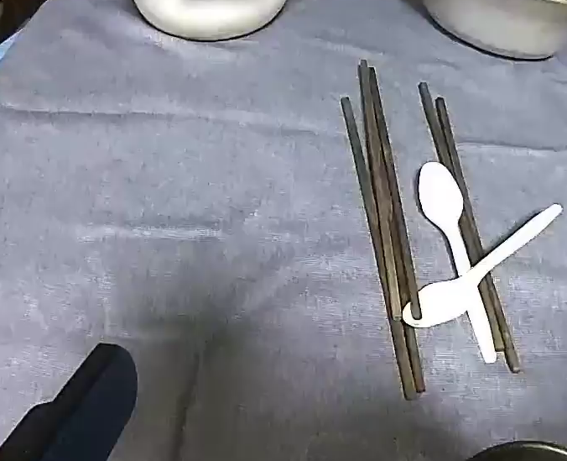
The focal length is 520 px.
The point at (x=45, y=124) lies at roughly 0.38 metres from the camera.
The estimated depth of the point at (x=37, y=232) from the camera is 0.32 metres.
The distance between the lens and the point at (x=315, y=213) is 0.34 metres.
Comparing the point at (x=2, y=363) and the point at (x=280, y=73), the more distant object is the point at (x=280, y=73).
